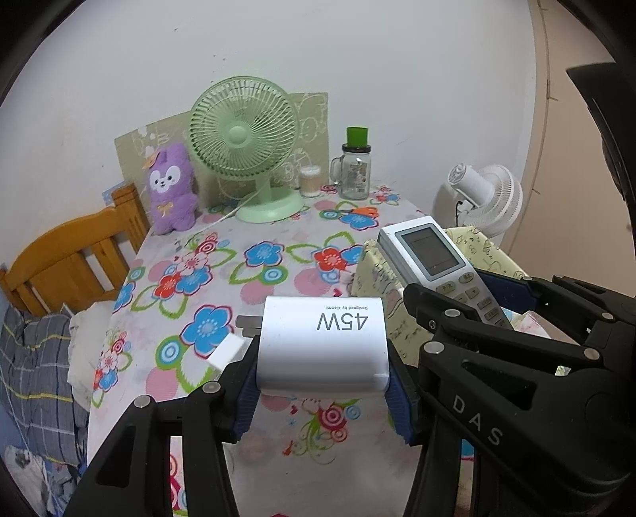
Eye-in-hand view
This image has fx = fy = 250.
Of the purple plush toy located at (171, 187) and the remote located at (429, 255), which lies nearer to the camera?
The remote, it seems.

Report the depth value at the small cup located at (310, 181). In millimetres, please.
It's 602 mm away.

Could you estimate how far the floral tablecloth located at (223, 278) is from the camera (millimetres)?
That's 392 mm.

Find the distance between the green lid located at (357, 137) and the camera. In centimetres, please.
The camera is 50.2 cm from the green lid located at (357, 137).

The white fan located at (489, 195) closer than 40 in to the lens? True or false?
true

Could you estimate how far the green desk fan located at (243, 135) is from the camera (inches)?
Estimated at 14.1 in.

